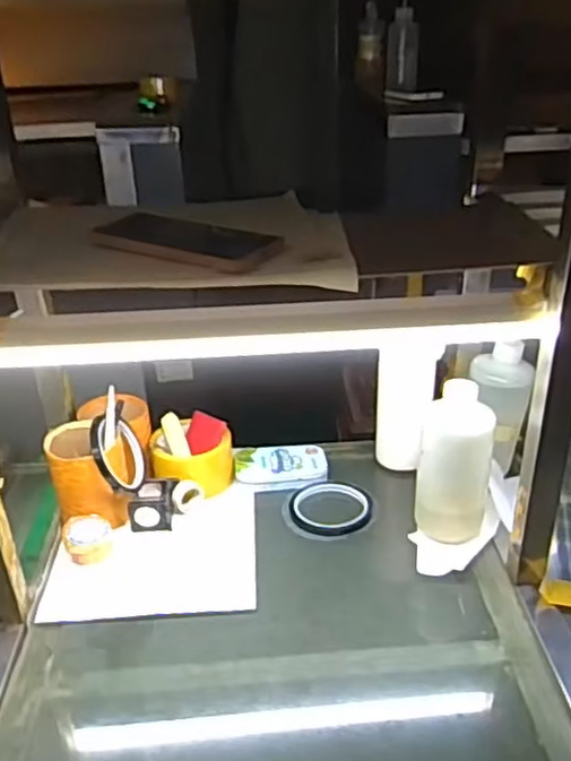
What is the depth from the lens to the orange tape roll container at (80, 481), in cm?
80.8
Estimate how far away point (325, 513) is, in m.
0.820
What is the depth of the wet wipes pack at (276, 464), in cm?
89.4
